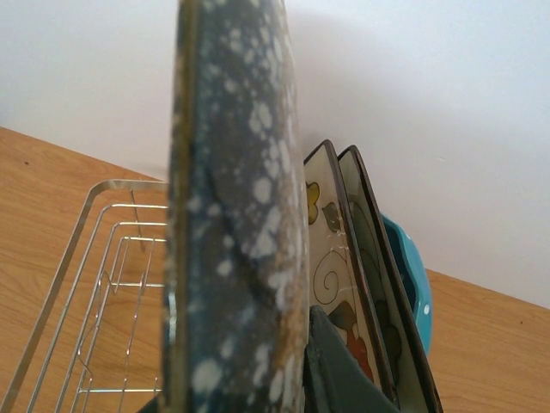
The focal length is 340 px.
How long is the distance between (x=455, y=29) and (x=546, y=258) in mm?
311

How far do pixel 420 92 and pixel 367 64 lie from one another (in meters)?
0.055

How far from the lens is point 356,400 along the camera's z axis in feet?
0.170

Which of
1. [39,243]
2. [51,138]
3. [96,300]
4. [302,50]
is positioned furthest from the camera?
[51,138]

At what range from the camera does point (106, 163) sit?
0.522 meters

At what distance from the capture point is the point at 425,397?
16.3cm

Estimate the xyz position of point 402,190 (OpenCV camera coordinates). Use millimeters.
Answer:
(148, -17, 390)

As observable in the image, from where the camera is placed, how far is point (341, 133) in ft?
1.172

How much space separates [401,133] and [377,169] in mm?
53

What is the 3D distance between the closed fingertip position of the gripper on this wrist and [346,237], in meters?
0.139

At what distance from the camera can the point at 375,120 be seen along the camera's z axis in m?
0.334

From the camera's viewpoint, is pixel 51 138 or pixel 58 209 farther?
pixel 51 138

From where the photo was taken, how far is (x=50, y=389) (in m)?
0.329

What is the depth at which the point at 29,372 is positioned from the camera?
33.5cm

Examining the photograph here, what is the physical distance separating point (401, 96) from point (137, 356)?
0.376 metres

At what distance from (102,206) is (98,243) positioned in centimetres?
6.1

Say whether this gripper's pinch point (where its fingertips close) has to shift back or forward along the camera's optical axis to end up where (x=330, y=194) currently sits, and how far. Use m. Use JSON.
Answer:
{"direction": "forward", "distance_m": 0.166}

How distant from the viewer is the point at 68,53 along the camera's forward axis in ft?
1.272

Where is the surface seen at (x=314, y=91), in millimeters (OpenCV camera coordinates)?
(39, -112, 332)

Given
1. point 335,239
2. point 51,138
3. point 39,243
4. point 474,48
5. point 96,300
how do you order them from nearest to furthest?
point 335,239 → point 474,48 → point 96,300 → point 39,243 → point 51,138

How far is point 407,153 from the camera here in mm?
352

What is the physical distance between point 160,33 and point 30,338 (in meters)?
0.294

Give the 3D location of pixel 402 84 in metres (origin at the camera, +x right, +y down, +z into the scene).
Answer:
(0.115, -0.108, 0.302)

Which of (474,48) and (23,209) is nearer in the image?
(474,48)

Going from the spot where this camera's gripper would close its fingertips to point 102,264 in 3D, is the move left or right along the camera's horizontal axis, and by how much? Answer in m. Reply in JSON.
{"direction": "left", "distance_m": 0.193}

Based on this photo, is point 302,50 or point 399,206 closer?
point 302,50

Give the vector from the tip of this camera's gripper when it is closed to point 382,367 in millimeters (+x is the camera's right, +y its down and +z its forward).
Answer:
(54, 51, 75)
